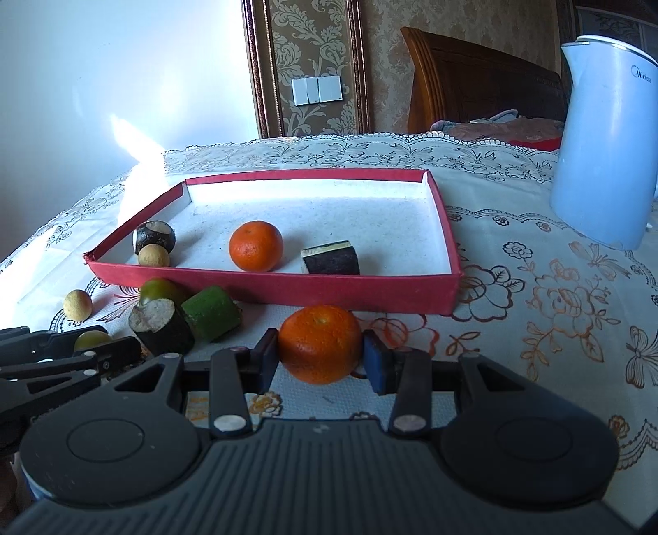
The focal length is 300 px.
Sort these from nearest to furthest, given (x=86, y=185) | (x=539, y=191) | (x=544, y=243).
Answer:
(x=544, y=243), (x=539, y=191), (x=86, y=185)

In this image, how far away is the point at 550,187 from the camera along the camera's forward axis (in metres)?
0.35

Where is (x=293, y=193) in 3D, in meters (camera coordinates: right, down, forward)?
(-0.030, -0.079, 0.358)

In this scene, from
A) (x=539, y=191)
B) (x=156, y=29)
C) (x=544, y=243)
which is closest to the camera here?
(x=544, y=243)

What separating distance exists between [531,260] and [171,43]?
100.9 centimetres

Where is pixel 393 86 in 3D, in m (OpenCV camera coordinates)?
(0.295, -0.694, 1.058)

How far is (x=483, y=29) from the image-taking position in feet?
3.61

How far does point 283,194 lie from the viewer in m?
0.36

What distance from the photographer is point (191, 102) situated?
0.79m

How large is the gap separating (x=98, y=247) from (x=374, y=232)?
0.28 m

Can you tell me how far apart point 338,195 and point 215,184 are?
0.528ft

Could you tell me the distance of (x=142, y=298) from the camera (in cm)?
19.3

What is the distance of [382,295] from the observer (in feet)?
0.60

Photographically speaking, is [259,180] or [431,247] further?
[259,180]

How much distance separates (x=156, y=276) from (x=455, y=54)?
141.8 centimetres

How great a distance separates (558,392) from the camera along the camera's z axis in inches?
4.85

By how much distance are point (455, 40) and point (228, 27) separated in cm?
100.2

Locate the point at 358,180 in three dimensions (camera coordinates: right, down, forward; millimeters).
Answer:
(44, -90, 334)

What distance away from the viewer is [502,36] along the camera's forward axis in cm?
117.7

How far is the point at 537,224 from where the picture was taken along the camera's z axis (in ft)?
0.87

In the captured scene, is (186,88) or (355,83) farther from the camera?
(355,83)

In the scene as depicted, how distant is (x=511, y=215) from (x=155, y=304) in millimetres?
346
